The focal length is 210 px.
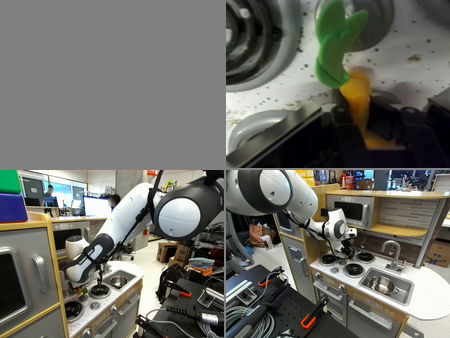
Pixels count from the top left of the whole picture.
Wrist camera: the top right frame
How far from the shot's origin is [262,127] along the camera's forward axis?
0.680 ft

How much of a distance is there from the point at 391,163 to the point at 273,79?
0.426ft

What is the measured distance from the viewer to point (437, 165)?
8.1 centimetres

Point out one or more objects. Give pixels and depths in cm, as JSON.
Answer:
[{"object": "elongated yellow-orange toy", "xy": [359, 100], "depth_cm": 14.3}, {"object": "white speckled countertop", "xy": [280, 97], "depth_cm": 19.9}]

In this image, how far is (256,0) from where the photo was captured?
13.4cm

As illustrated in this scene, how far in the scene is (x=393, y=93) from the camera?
0.636 ft

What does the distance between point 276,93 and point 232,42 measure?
6.5 centimetres

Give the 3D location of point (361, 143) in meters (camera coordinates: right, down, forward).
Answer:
(0.010, 0.025, 0.091)

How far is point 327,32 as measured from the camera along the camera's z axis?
11.9 cm

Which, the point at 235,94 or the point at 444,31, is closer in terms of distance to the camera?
the point at 444,31

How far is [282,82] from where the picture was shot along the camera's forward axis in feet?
0.62

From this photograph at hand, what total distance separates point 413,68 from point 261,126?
15.1 centimetres

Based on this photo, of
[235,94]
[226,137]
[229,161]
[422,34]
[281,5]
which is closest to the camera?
[229,161]

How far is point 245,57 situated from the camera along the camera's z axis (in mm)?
157

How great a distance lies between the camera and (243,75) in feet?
0.55

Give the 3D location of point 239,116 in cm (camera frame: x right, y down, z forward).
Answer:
(-10.3, 3.4, 21.4)

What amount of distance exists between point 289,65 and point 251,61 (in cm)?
3.1

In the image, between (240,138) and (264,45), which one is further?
(240,138)
